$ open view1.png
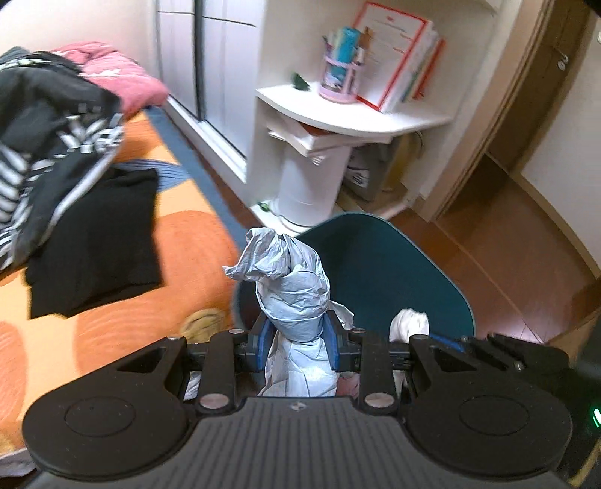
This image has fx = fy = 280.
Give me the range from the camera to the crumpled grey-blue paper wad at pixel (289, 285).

roughly 122 millimeters

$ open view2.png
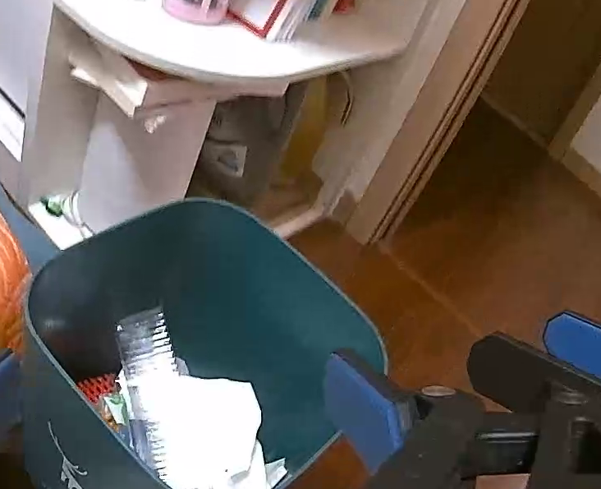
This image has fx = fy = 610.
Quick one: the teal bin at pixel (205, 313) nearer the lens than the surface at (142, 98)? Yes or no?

yes

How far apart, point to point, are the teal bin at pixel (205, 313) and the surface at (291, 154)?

roughly 594 millimeters

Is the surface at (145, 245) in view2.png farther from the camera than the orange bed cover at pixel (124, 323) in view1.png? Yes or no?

yes

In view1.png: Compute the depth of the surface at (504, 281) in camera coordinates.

roughly 900 millimeters

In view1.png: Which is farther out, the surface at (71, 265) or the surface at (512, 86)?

the surface at (512, 86)

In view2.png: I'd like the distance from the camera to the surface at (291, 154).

roughly 1122 millimeters

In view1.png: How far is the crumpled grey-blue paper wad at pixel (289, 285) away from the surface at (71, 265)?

roughly 312 millimeters

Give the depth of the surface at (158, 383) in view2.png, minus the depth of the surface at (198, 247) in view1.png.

164 millimeters

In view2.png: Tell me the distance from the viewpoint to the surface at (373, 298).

roughly 1194 millimeters

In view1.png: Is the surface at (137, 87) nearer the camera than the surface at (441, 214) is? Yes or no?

yes

